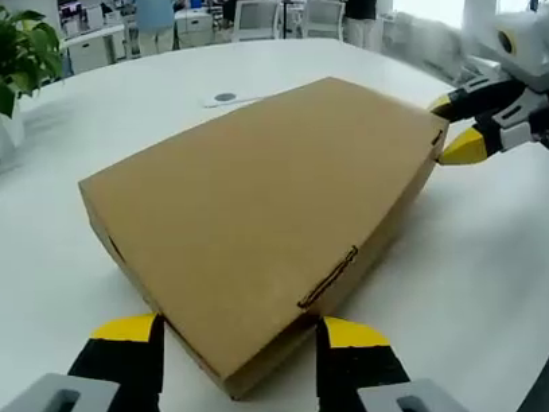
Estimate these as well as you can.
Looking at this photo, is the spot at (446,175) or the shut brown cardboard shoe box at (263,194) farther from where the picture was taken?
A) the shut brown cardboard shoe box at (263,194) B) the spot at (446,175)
B
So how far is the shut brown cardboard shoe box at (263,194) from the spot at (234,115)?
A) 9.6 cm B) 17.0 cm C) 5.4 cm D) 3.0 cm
A
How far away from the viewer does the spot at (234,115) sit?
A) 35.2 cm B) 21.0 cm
B
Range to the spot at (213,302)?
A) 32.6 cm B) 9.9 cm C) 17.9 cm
B
